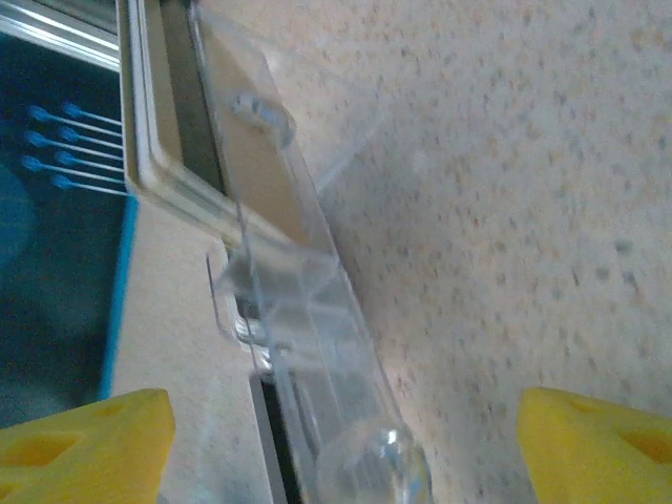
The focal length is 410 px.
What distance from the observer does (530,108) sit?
0.143 m

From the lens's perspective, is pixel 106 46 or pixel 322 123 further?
pixel 106 46

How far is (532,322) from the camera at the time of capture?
134 millimetres

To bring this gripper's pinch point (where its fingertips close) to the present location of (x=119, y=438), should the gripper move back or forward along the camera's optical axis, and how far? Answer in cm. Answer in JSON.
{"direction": "back", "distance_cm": 2.0}

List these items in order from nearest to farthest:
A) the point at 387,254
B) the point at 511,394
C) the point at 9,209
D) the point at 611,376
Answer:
the point at 611,376 < the point at 511,394 < the point at 387,254 < the point at 9,209

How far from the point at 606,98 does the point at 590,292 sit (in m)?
0.059

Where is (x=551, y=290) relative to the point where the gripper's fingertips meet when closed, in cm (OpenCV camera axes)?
(6.7, -2.4, 3.7)

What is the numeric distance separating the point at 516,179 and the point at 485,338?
0.188ft

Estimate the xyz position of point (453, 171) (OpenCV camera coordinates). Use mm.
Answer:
(46, -34, 165)

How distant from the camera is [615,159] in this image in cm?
12.0

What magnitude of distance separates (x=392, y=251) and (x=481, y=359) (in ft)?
0.204

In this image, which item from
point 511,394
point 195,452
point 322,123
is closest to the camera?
point 511,394

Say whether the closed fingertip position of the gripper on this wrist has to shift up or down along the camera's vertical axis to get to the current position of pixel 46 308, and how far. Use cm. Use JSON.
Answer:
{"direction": "down", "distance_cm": 4.7}

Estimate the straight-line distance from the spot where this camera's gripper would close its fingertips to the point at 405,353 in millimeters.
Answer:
85

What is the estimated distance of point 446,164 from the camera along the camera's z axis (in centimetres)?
16.8

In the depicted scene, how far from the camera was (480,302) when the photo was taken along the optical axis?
0.490 feet

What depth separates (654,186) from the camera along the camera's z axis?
11.2 centimetres

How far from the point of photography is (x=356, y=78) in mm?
222

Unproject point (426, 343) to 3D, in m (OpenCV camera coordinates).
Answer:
(0.036, 0.035, 0.166)

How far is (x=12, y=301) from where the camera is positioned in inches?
23.98

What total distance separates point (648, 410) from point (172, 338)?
0.387 metres

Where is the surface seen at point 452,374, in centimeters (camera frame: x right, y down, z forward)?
(4.3, 4.5, 15.5)

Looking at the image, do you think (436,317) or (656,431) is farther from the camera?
(436,317)

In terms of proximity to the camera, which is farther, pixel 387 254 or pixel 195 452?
pixel 195 452

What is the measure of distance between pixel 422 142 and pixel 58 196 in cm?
65.0

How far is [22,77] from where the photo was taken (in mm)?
585
